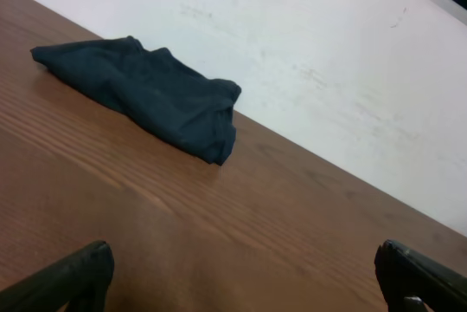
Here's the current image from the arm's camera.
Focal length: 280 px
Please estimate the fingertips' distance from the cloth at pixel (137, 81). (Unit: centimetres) Distance is 36.9 centimetres.
